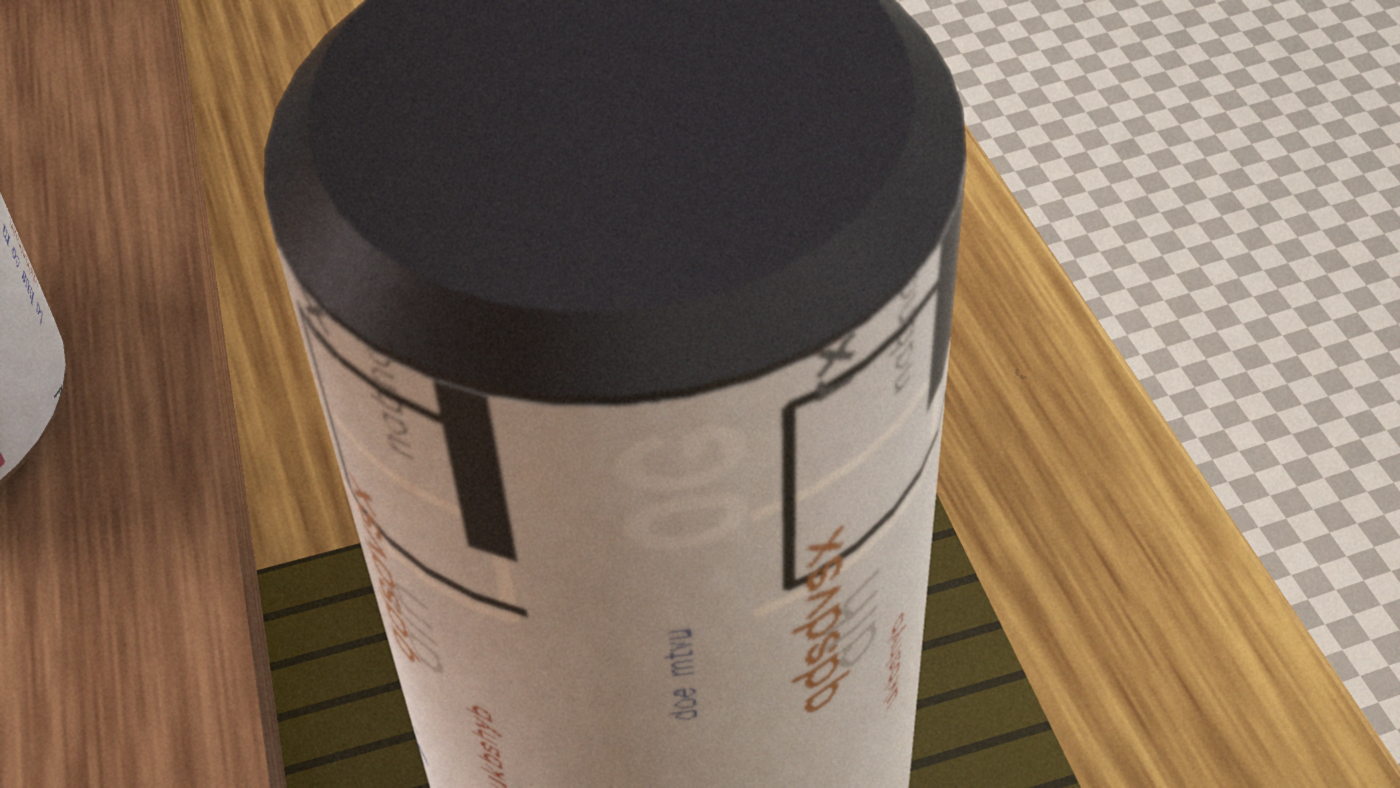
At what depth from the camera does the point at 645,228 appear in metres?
0.136

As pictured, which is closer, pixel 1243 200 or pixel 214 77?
pixel 214 77

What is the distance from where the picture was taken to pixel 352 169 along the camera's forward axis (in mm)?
140

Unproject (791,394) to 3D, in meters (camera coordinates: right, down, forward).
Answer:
(0.006, 0.000, 0.136)

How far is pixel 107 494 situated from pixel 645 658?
141 mm

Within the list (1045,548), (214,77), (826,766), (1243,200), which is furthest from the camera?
(1243,200)

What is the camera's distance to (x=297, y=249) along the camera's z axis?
140 mm

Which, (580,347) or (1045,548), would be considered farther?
(1045,548)

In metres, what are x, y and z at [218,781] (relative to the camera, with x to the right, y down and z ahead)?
(-0.060, 0.048, 0.242)

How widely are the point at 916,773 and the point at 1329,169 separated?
120.5 cm

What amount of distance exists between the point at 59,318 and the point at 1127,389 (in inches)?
6.39

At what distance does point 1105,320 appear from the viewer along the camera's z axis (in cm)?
128.7

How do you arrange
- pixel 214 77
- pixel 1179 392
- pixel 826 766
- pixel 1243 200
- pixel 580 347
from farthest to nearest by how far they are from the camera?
1. pixel 1243 200
2. pixel 1179 392
3. pixel 214 77
4. pixel 826 766
5. pixel 580 347

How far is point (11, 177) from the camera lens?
31.5 centimetres

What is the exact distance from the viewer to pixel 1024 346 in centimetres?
30.6

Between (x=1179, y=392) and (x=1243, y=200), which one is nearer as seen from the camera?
(x=1179, y=392)

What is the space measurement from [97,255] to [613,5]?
0.175m

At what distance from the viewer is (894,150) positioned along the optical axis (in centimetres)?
14.0

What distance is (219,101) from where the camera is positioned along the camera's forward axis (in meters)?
0.350

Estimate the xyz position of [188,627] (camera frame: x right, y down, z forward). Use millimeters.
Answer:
(-67, 31, 257)

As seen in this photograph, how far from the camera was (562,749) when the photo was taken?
16.8 cm

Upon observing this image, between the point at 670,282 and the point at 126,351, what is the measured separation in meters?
0.178

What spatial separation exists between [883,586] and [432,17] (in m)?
0.060
